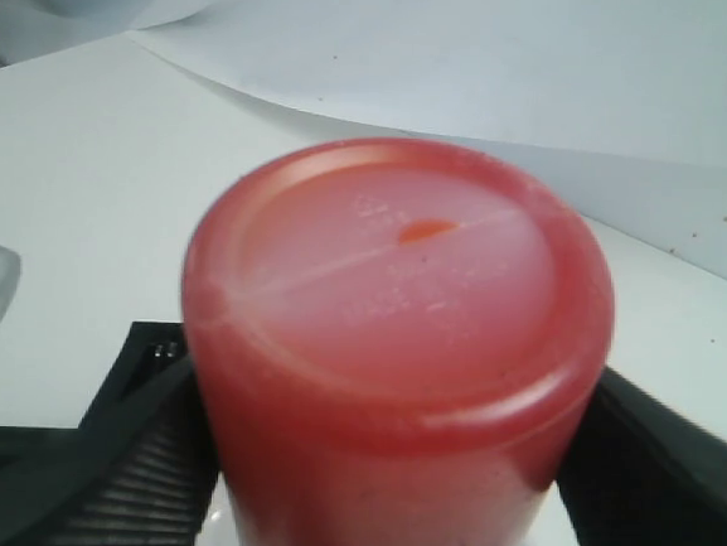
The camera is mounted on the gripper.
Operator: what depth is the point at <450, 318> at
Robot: around 84 millimetres
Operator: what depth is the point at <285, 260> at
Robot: around 90 millimetres
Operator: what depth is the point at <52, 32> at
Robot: around 1090 millimetres
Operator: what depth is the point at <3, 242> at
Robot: around 584 millimetres
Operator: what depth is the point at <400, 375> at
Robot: around 78 millimetres
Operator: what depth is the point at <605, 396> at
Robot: around 97 millimetres
